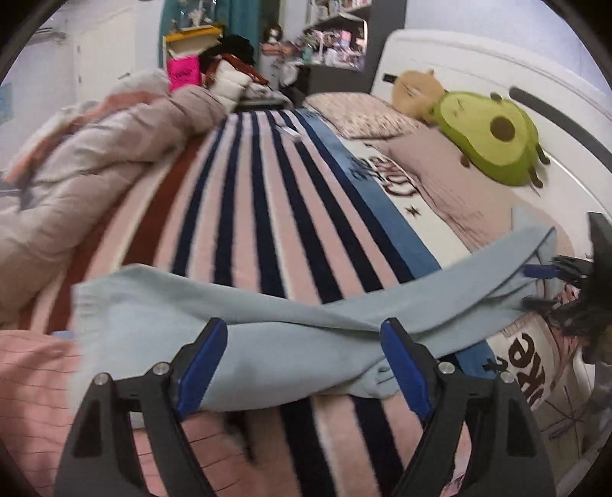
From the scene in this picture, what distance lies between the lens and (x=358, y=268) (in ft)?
1.156

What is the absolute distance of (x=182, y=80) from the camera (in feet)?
5.585

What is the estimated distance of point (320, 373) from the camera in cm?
19.2

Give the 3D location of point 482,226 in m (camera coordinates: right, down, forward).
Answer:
(0.362, -0.062, 0.372)

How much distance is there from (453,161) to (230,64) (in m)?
1.772

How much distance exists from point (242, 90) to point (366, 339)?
1903 millimetres

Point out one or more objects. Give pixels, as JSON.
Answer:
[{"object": "crumpled beige duvet", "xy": [88, 180]}, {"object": "green avocado plush", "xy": [493, 138]}, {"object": "light blue pants", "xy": [268, 337]}, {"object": "pink striped cloth", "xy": [34, 379]}]

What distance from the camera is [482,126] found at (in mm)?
452

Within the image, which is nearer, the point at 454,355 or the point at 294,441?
the point at 294,441

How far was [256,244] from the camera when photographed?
37.5cm

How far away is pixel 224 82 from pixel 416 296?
74.88 inches

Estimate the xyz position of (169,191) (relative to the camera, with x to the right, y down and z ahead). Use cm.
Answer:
(-32.4, -15.8, 48.2)

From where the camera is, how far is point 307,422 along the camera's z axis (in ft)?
0.640

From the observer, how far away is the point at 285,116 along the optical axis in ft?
3.204

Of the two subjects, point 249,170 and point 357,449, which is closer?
point 357,449

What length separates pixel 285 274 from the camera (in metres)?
0.334

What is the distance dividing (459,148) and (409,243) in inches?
17.61

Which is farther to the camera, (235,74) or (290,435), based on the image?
(235,74)
